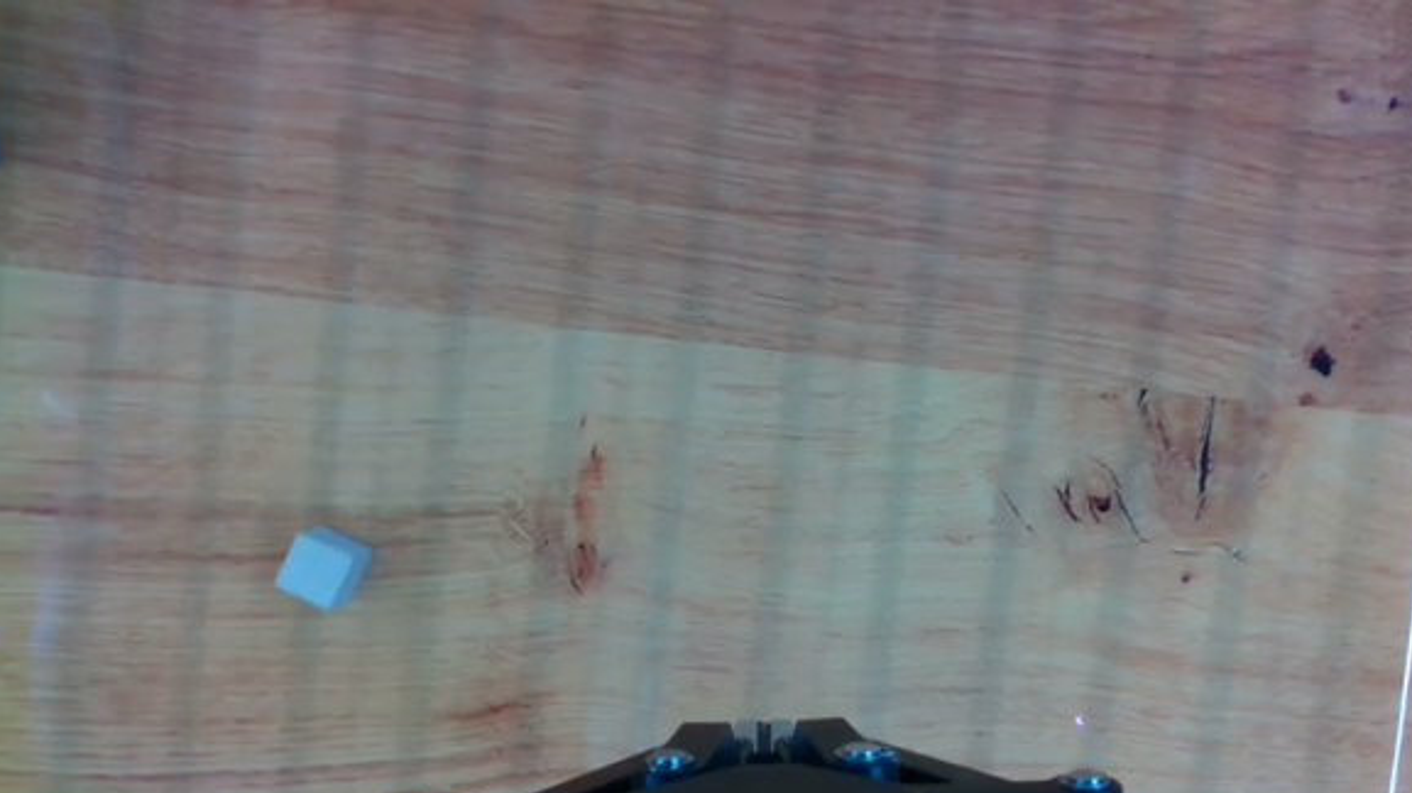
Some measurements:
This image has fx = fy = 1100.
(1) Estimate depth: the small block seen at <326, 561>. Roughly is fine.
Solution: Maybe 374mm.
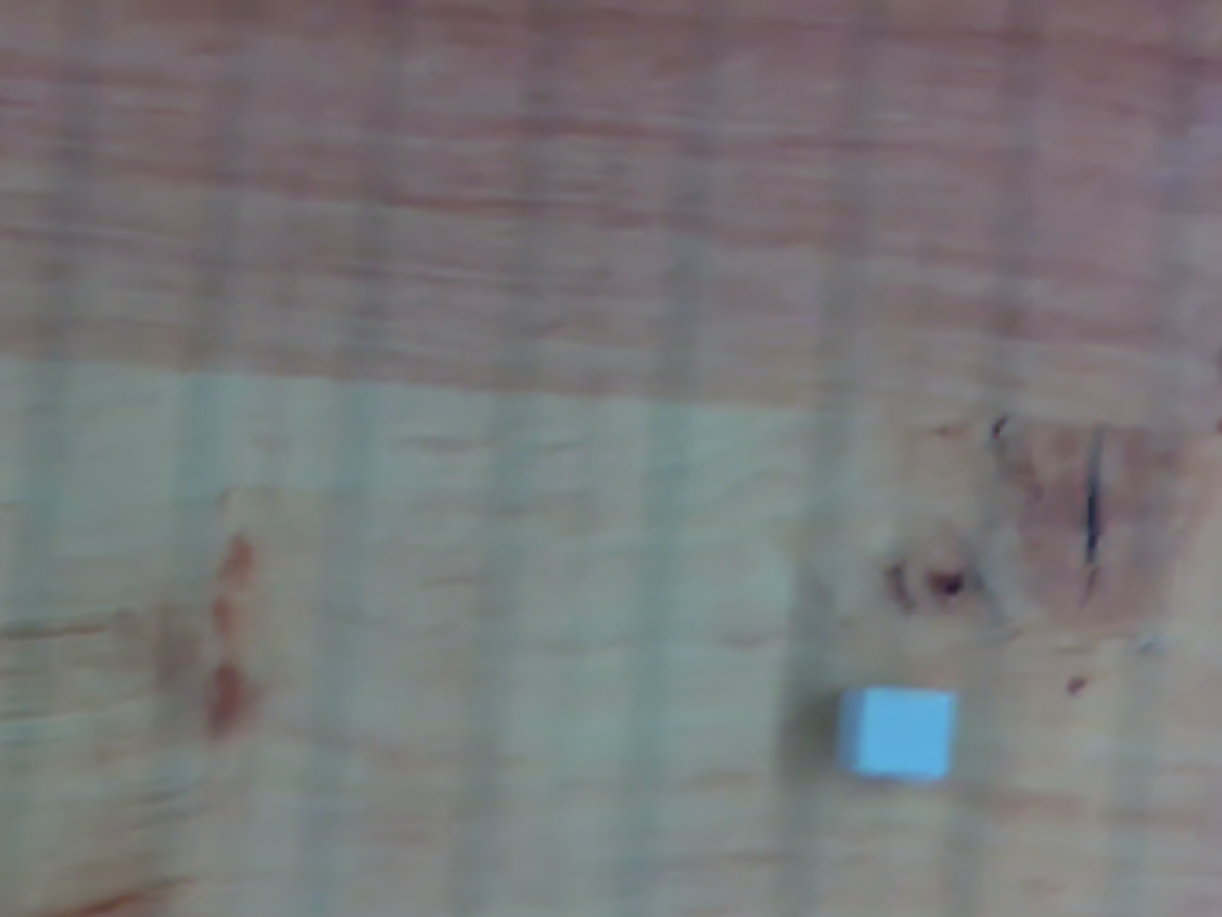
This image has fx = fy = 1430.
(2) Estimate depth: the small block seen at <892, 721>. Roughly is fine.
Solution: Maybe 345mm.
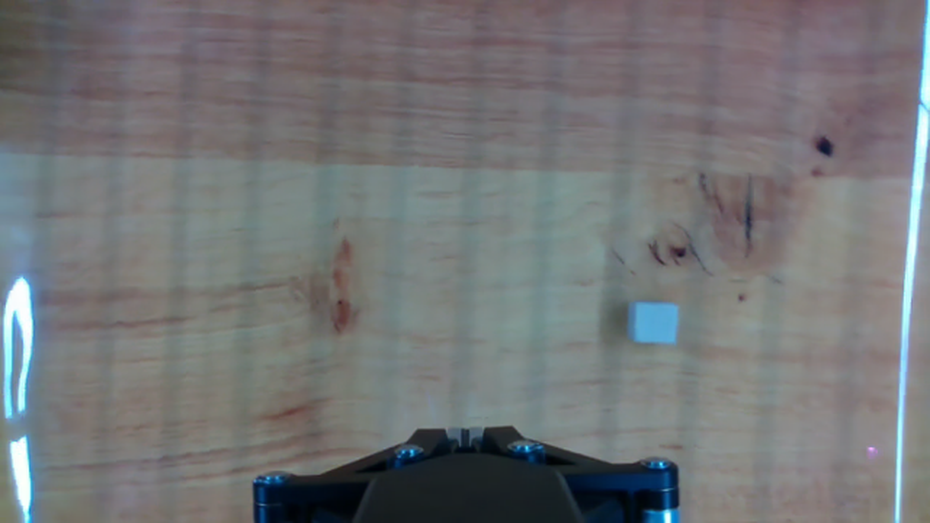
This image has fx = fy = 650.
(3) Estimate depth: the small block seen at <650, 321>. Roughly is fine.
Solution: Maybe 330mm.
